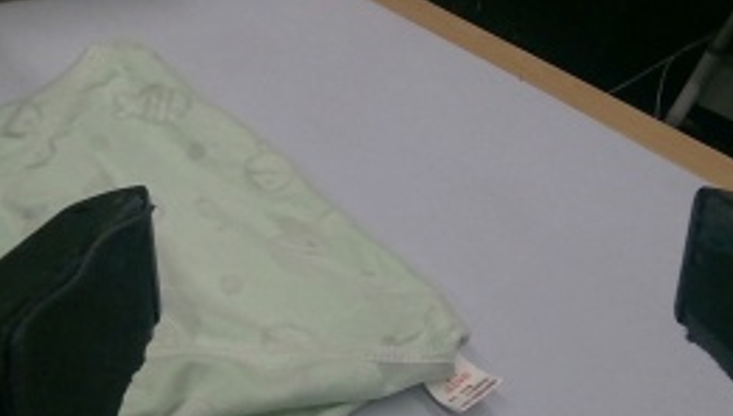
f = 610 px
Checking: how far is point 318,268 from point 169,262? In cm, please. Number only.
5.4
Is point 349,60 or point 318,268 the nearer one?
point 318,268
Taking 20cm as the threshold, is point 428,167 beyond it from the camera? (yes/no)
Yes
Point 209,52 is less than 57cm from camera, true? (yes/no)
Yes
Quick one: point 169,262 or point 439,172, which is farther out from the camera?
point 439,172
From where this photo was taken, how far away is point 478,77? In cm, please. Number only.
40.7
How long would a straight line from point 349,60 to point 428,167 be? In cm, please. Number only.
10.9
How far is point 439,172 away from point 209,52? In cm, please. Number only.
15.4
